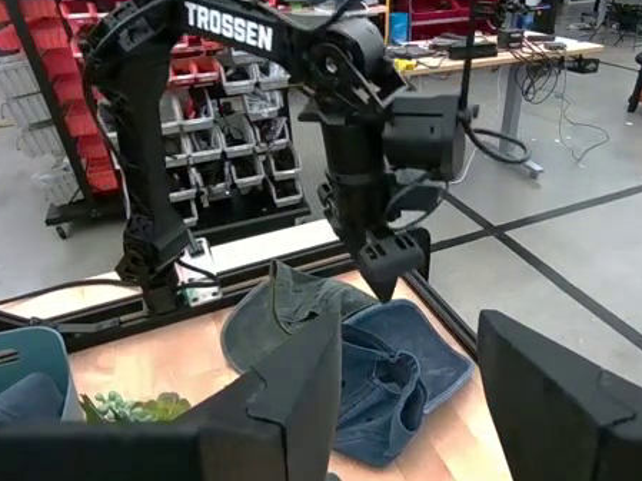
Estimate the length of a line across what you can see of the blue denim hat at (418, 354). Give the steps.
Physical span ~ 15.2 cm
Opposite edges: (373, 305), (453, 393)
Span in the image = sqrt((453 - 373)**2 + (393 - 305)**2) = 119 px
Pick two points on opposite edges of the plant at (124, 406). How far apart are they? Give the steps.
Physical span ~ 10.3 cm
Opposite edges: (82, 407), (189, 405)
Span in the image = sqrt((189 - 82)**2 + (407 - 405)**2) = 107 px
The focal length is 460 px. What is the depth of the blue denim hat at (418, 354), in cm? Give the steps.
Distance = focal length * physical span / span in the image = 460 * 15.2 / 119 = 58.8 cm
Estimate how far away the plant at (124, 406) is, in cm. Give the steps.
Distance = focal length * physical span / span in the image = 460 * 10.3 / 107 = 44.3 cm
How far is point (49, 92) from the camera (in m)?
2.262
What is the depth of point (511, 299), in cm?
206.7
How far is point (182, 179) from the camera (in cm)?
229.6
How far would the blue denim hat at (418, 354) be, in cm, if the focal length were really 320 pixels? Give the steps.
Distance = focal length * physical span / span in the image = 320 * 15.2 / 119 = 40.9 cm
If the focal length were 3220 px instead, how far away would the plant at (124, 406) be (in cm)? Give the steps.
Distance = focal length * physical span / span in the image = 3220 * 10.3 / 107 = 310.0 cm
